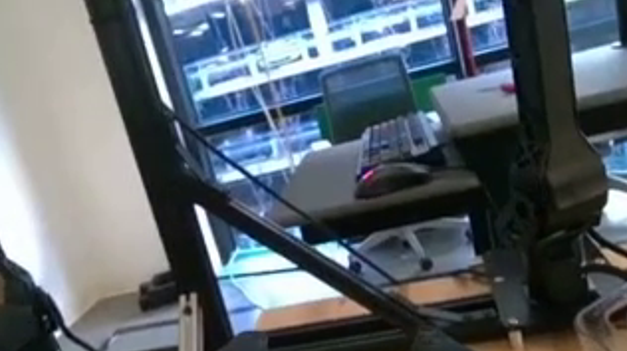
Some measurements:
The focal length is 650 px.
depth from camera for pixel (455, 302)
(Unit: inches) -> 28.2 inches
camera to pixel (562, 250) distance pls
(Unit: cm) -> 62.1 centimeters
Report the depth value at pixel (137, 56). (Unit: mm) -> 618 millimeters
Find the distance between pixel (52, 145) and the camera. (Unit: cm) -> 322.5 centimeters
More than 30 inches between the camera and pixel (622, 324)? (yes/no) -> no
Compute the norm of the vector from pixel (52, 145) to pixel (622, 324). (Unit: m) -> 3.093 meters
